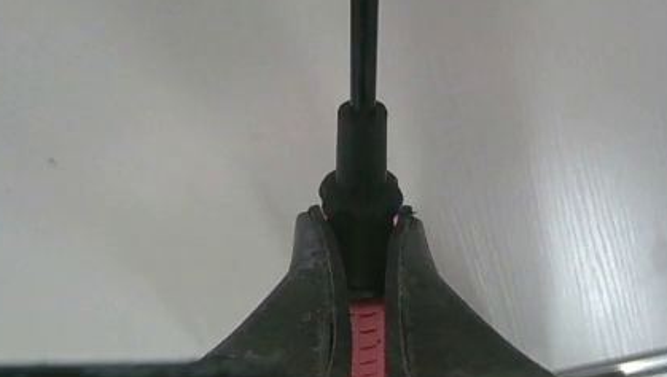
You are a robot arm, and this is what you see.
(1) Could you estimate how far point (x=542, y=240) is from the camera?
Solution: The camera sees point (x=542, y=240) at a depth of 364 millimeters.
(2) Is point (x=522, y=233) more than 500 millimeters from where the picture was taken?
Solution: No
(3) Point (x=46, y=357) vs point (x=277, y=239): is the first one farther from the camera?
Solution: Yes
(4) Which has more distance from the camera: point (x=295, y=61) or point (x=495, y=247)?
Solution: As for point (x=495, y=247) and point (x=295, y=61), the farther away is point (x=495, y=247).
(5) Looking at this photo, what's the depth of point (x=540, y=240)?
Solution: The range from the camera to point (x=540, y=240) is 364 millimeters.
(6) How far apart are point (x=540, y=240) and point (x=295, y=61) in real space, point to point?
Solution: Between point (x=540, y=240) and point (x=295, y=61), the distance is 165 millimeters.
